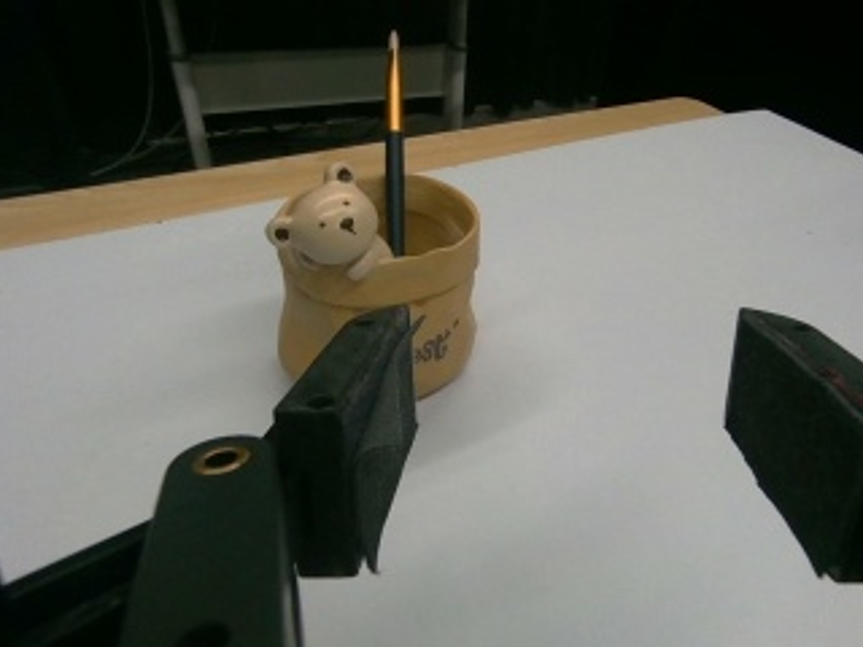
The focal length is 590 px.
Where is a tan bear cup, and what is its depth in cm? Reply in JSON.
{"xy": [341, 273], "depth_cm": 20.2}
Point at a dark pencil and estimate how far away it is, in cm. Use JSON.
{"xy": [395, 141], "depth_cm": 24.4}
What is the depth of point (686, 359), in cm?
30.5
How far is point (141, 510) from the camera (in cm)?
20.5
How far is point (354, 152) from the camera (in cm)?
48.5
